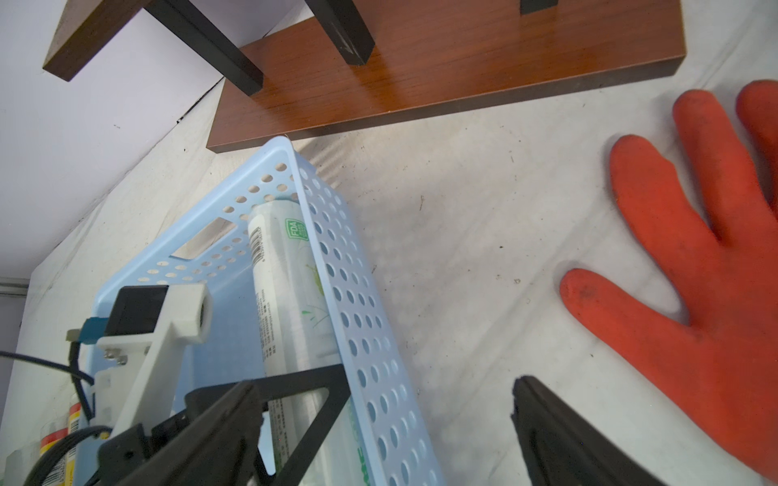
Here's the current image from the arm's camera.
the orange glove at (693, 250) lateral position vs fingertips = Right 0.16 metres.
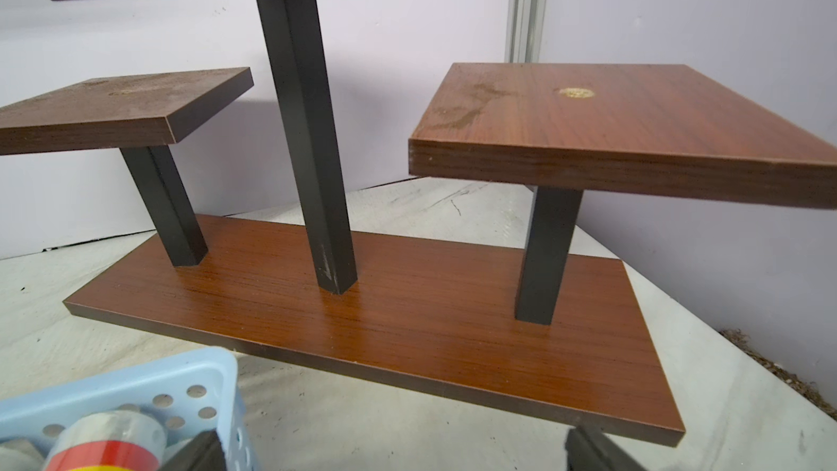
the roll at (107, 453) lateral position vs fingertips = Left 0.11 metres.
